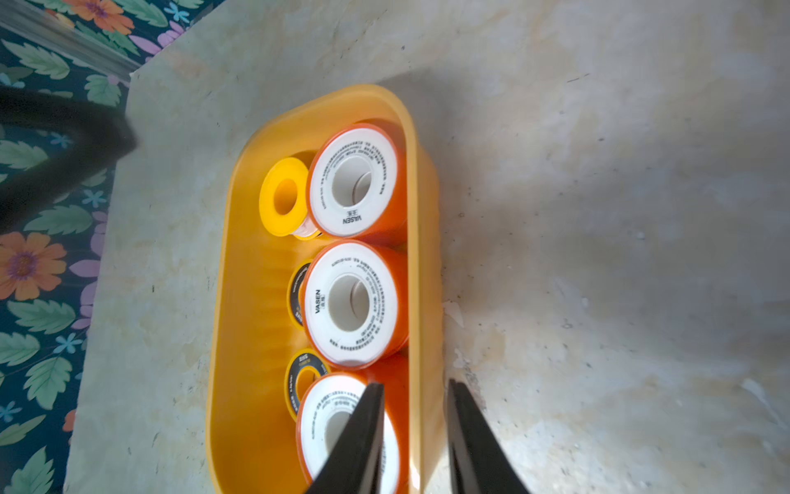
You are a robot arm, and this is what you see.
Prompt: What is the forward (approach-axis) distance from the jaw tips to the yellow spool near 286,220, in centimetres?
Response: 12.9 centimetres

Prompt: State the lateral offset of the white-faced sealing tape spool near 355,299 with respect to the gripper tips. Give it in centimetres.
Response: left: 3.1 centimetres

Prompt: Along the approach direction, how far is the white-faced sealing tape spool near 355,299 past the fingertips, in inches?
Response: 2.8 inches

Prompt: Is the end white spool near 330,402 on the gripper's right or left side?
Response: left

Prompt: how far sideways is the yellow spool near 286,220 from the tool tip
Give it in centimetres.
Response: left: 9.0 centimetres

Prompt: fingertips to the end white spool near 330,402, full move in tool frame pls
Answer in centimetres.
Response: left: 4.2 centimetres; down: 5.6 centimetres; forward: 3.8 centimetres

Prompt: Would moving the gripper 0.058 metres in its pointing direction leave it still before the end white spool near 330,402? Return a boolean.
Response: false

